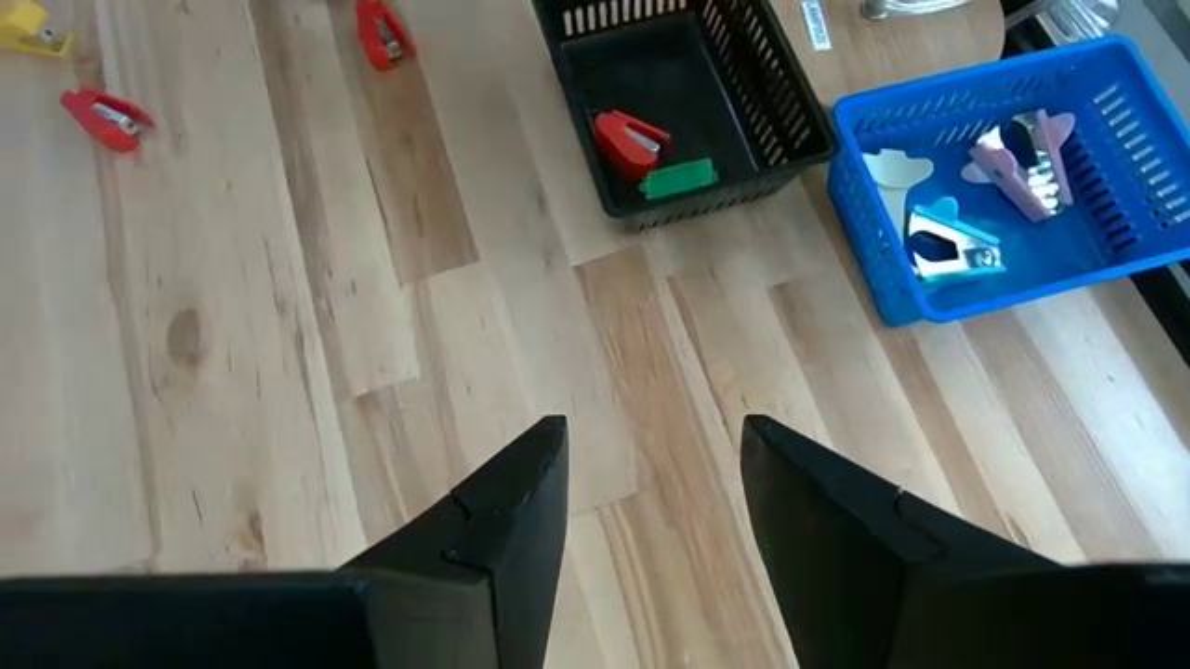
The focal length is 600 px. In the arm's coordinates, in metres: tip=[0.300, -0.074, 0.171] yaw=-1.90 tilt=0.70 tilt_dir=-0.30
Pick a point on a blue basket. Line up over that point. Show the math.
Blue basket: pixel (1118, 235)
Spot straight below the gripper: (640, 504)
Gap right in the image: about 0.245 m
Gap up in the image: about 0.130 m
Image right, in the arm's axes = (cos(yaw), sin(yaw)) = (cos(-1.90), sin(-1.90)) = (-0.323, -0.946)
Image up, in the arm's axes = (-sin(yaw), cos(yaw)) = (0.946, -0.323)
Move = gap right * image right + gap up * image up = 0.245 * (-0.323, -0.946) + 0.130 * (0.946, -0.323) = (0.044, -0.274) m
Goal = tip + move = (0.300, -0.074) + (0.044, -0.274) = (0.344, -0.348) m
Distance to move = sqrt(0.044^2 + (-0.274)^2) = 0.278 m
Lined up before moving (within 0.02 m)? 0.278 >= 0.02, so no
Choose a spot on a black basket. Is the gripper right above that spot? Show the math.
Black basket: pixel (675, 62)
Spot straight below the gripper: (640, 504)
Gap right in the image: about 0.026 m
Gap up in the image: about 0.247 m
Image right, in the arm's axes = (cos(yaw), sin(yaw)) = (cos(-1.90), sin(-1.90)) = (-0.323, -0.946)
Image up, in the arm's axes = (-sin(yaw), cos(yaw)) = (0.946, -0.323)
Move = gap right * image right + gap up * image up = 0.026 * (-0.323, -0.946) + 0.247 * (0.946, -0.323) = (0.225, -0.104) m
Goal = tip + move = (0.300, -0.074) + (0.225, -0.104) = (0.525, -0.178) m
Distance to move = sqrt(0.225^2 + (-0.104)^2) = 0.248 m
Lined up (within 0.02 m)? 0.248 >= 0.02, so no
